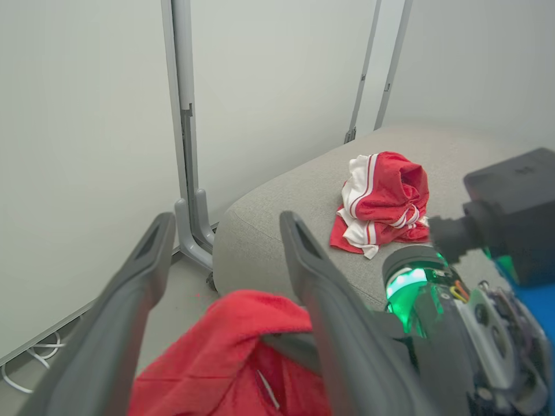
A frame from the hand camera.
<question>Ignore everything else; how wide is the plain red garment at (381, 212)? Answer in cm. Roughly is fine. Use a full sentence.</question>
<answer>In reality, the plain red garment at (381, 212) is 16 cm wide.</answer>
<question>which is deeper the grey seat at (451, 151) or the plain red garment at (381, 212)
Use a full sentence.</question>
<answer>Comparing the plain red garment at (381, 212) and the grey seat at (451, 151), the more distant object is the grey seat.</answer>
